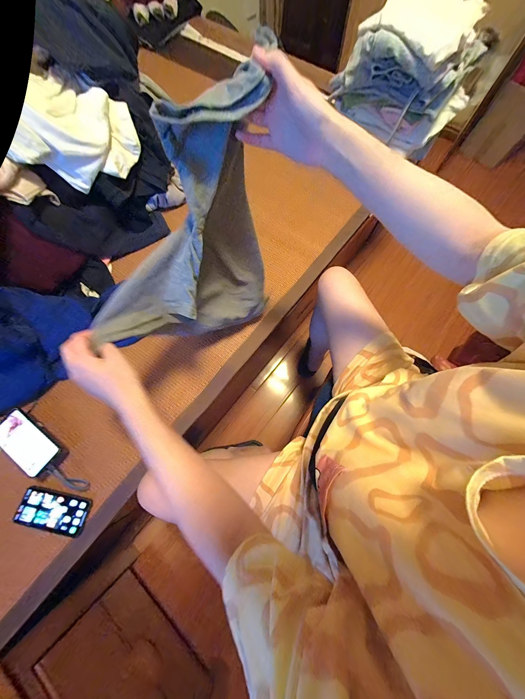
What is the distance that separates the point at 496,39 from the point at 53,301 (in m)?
2.631

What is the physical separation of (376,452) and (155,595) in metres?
1.017

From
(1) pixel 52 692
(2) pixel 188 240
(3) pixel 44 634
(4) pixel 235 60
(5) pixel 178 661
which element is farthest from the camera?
(4) pixel 235 60

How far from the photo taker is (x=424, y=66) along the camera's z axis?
0.503 metres

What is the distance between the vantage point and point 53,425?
23.04 inches

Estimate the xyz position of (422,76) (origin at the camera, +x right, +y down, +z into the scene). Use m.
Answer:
(0.357, -0.609, 0.519)

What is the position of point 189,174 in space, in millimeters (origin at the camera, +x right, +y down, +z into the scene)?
(-96, -232, 307)

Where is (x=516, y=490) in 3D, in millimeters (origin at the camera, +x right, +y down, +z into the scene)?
(188, 105, 172)

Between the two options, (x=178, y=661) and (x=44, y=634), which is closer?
(x=44, y=634)

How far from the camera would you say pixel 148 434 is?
310 millimetres

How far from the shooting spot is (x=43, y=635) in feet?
1.694

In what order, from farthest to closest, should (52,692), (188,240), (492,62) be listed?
1. (492,62)
2. (52,692)
3. (188,240)

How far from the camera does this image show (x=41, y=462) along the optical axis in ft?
1.673

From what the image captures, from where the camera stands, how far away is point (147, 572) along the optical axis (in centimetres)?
83.3

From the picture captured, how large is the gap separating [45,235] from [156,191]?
0.324 m

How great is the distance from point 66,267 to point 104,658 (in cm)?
98.0

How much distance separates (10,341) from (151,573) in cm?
89.7

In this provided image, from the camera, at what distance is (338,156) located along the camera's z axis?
29.4 centimetres

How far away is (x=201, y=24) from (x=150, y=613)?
7.463 ft

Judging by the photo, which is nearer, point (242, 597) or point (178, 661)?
point (242, 597)

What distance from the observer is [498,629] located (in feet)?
0.397

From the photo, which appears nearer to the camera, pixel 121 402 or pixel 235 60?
pixel 121 402

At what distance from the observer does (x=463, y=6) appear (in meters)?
0.542
